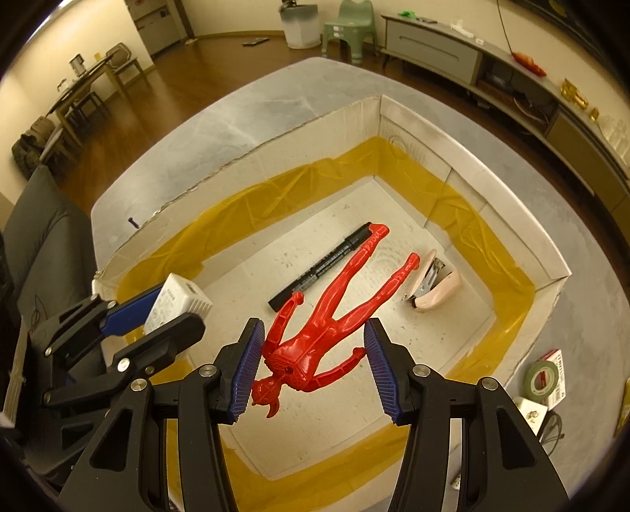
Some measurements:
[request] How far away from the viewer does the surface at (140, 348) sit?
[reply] 0.089 m
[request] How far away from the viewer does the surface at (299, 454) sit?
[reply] 0.178 m
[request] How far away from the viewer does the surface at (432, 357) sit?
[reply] 0.200 m
